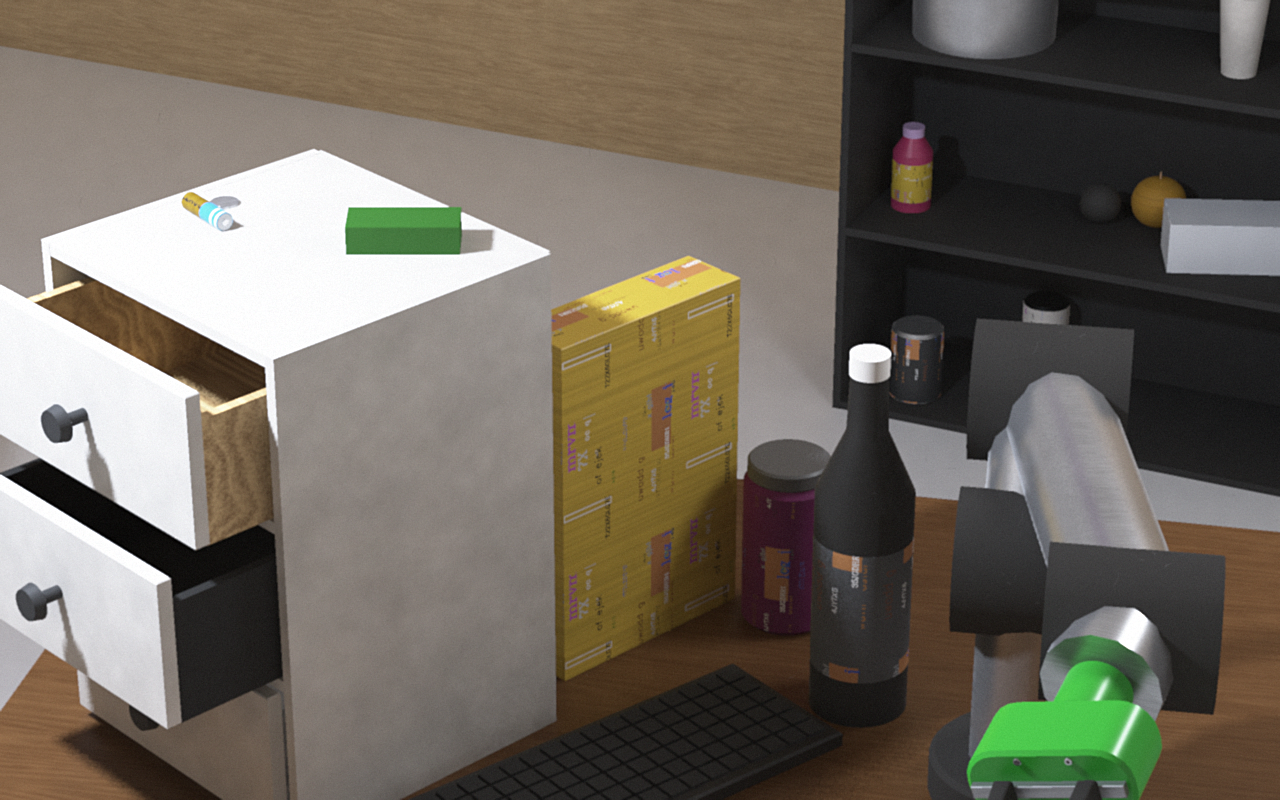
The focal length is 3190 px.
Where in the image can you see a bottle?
[862, 561]

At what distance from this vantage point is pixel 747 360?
15.402 feet

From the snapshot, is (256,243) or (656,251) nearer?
(256,243)

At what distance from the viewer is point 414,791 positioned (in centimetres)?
236.6

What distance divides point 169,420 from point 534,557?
0.36 m

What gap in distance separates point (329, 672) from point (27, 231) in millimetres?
2987

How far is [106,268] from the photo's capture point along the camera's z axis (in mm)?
2255

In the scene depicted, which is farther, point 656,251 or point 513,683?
point 656,251

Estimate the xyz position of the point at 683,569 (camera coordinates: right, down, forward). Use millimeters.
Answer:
(35, 136, 2561)

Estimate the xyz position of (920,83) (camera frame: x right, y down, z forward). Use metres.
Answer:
(0.402, -0.453, 4.565)

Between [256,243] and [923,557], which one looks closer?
[256,243]

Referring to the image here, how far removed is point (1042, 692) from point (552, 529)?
1.466 ft

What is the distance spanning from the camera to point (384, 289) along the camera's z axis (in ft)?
7.30

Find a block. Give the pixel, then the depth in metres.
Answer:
(403, 231), 2.268 metres

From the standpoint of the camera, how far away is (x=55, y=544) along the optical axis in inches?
87.47

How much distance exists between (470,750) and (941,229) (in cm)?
215.8

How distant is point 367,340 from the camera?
2.18 meters

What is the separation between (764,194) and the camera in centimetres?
525.1

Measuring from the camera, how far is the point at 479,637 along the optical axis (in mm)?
2360
